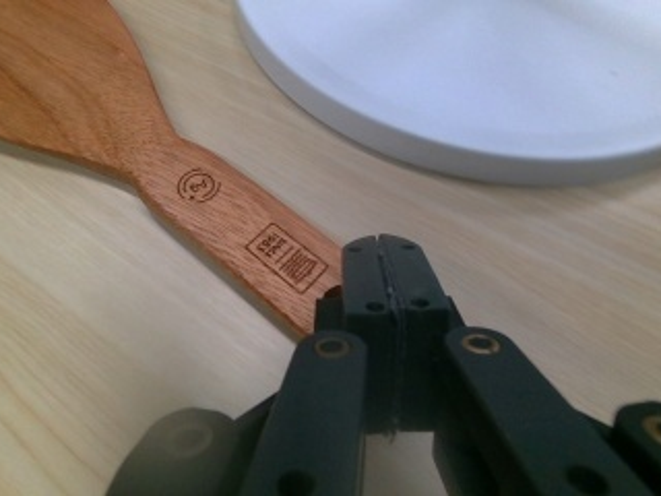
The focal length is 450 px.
> Point (x=536, y=356) — depth?
5 inches.
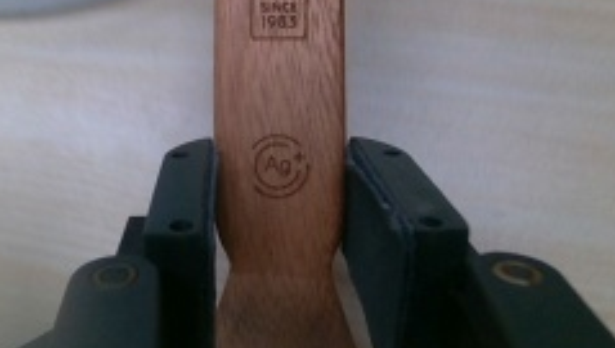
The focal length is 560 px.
> Point (x=114, y=338) — depth?
2 inches.
